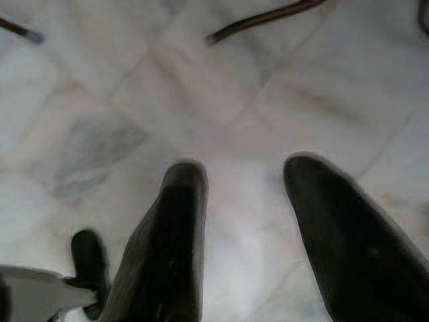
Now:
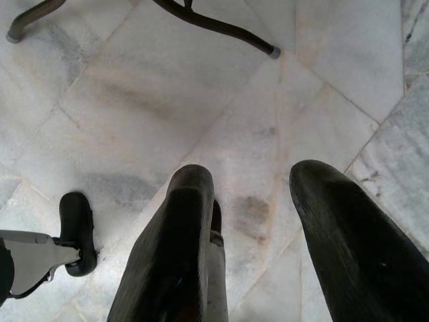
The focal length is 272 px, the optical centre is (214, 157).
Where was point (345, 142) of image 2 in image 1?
[239, 142]
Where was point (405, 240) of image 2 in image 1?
on the gripper
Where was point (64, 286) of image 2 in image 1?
out of view
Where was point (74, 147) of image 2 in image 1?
out of view
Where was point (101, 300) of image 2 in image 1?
out of view
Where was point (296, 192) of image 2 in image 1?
on the gripper
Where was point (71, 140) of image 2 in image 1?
out of view
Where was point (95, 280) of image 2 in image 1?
out of view
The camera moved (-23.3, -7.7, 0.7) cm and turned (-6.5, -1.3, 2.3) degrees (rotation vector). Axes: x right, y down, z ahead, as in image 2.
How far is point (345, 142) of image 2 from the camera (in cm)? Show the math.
Same point in image 1: (239, 142)
Lens distortion: small
Corrected for the turn = (239, 142) rotated by (6.5, 1.3, -2.3) degrees = (244, 110)
Parallax in x = 244 - 345 = -101 px
Pixels from centre = 244 - 214 = 30 px
Depth = (focal length * move right - pixels from centre * move ahead) / parallax = (272 * (-23.3) - 30 * 0.7) / (-101) = (-6337.6 - 21) / (-101) = -6358.6 / (-101) = 63.0 cm
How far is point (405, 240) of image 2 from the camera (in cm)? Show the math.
Same point in image 1: it moves with the camera, so can't triangulate
Estimated depth ≈ 6.0 cm
